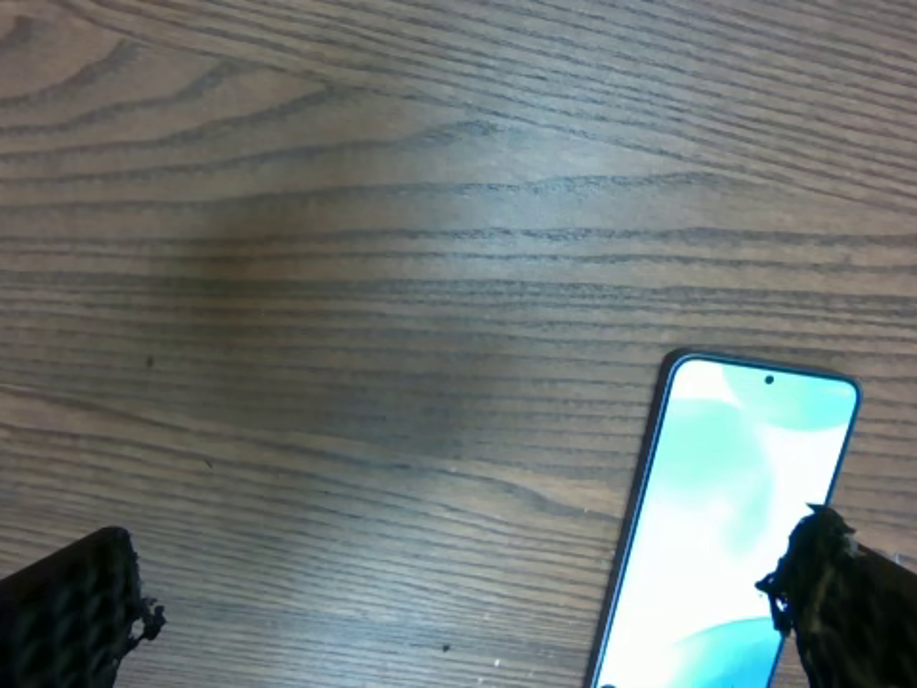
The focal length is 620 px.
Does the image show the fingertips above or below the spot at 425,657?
Above.
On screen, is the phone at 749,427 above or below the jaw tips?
Above.
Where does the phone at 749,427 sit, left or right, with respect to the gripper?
Right.
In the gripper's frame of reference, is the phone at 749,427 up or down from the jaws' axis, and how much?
Down: 2.2in.
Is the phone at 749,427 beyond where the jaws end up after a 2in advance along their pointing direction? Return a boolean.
True
